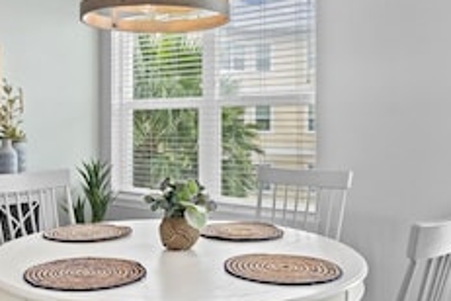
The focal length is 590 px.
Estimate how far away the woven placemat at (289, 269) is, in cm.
184.0
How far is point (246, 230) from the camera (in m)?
2.412
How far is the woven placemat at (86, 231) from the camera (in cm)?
239.3
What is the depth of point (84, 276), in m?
1.779
